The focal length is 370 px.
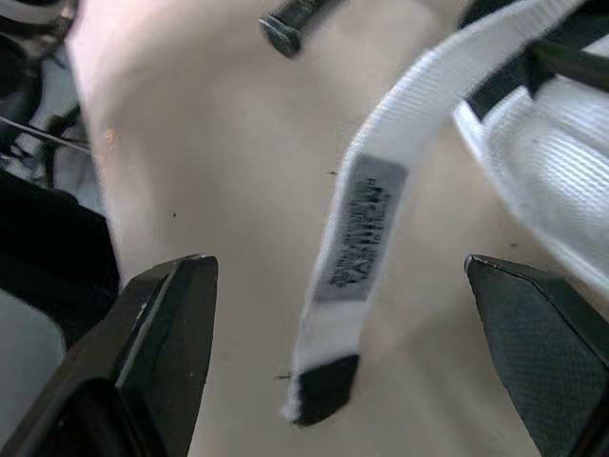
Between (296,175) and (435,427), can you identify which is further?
(296,175)

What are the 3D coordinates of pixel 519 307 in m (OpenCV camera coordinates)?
(0.044, 0.016, 0.076)

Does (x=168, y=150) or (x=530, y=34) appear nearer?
(x=530, y=34)

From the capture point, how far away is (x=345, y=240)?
9.3 cm

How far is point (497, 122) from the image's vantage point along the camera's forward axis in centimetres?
10.5

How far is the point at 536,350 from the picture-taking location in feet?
0.231

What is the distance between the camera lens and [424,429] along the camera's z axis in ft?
0.315

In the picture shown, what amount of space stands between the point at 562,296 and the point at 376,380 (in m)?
0.056

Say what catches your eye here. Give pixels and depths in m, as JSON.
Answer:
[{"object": "loose strap", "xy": [367, 206], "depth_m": 0.094}]

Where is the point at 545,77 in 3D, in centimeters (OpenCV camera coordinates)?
(5.8, -3.6, 8.8)

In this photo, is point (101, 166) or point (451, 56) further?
point (101, 166)

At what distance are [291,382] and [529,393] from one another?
0.064m

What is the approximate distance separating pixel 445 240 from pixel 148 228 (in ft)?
0.483

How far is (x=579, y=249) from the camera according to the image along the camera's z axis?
0.095m

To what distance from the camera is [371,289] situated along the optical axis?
0.359ft

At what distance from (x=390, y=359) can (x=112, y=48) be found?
0.314 meters

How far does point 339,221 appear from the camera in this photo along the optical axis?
0.299 feet

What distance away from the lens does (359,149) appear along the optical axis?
0.088 meters
